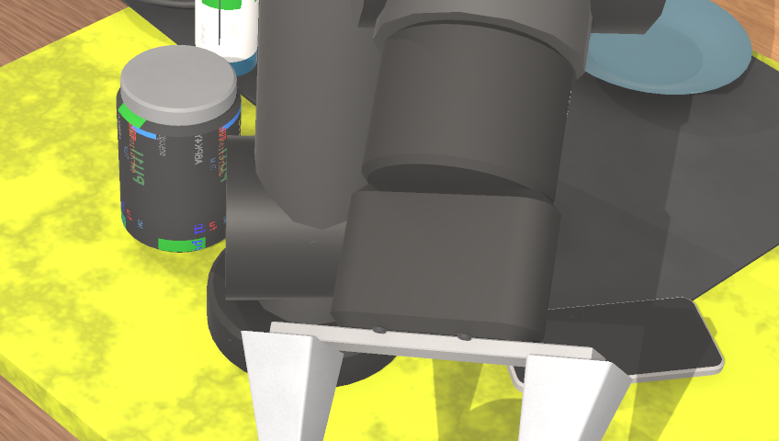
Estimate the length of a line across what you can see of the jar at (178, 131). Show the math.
Physical span ≈ 14.9 cm
Endpoints: (178, 45), (178, 252)
Apparent span = 252 − 45 = 207 px
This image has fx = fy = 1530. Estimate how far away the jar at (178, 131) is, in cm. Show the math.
Distance = focal length × physical span / apparent span = 1530 × 14.9 / 207 = 110.1 cm
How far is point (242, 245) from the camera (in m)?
0.961
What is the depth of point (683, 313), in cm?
109.6
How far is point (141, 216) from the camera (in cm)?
109.8
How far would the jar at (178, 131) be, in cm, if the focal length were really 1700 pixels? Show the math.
Distance = focal length × physical span / apparent span = 1700 × 14.9 / 207 = 122.4 cm
